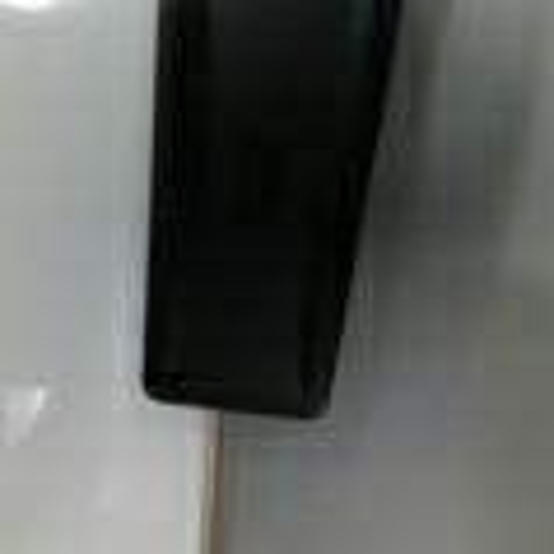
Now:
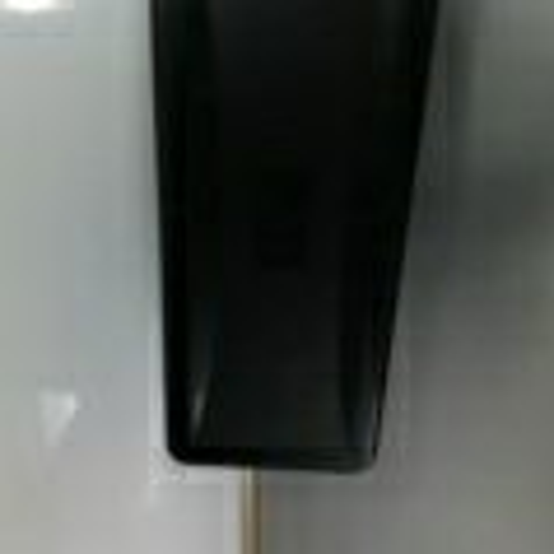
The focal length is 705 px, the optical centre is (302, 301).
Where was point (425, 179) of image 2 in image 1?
[390, 167]
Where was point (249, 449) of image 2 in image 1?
[216, 390]
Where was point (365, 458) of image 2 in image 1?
[318, 404]
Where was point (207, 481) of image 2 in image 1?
[174, 433]
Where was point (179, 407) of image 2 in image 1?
[156, 347]
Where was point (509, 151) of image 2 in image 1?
[464, 147]
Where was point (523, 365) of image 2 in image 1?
[468, 343]
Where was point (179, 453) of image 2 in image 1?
[152, 390]
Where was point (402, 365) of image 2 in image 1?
[360, 337]
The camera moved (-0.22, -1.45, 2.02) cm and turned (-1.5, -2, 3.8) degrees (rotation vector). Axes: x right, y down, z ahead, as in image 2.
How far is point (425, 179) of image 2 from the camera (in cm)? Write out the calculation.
Match in image 1: (390, 167)
Lens distortion: small
With the camera's turn undone = (390, 167) rotated by (1.5, 2, -3.8) degrees = (406, 141)
Shift in y = 141 - 179 = -38 px
Pixels from centre = 141 - 301 = -160 px
Depth = (focal length * move down - pixels from centre * move ahead) / shift = (705 * (-1.45) - (-160) * 2.02) / (-38) = (-1022.25 - (-323.2)) / (-38) = -699.05 / (-38) = 18.4 cm
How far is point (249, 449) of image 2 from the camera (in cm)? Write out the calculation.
Match in image 1: (216, 390)
Lens distortion: small
With the camera's turn undone = (216, 390) rotated by (1.5, 2, -3.8) degrees = (247, 376)
Shift in y = 376 - 449 = -73 px
Pixels from centre = 376 - 301 = 75 px
Depth = (focal length * move down - pixels from centre * move ahead) / shift = (705 * (-1.45) - 75 * 2.02) / (-73) = (-1022.25 - 151.5) / (-73) = -1173.75 / (-73) = 16.1 cm
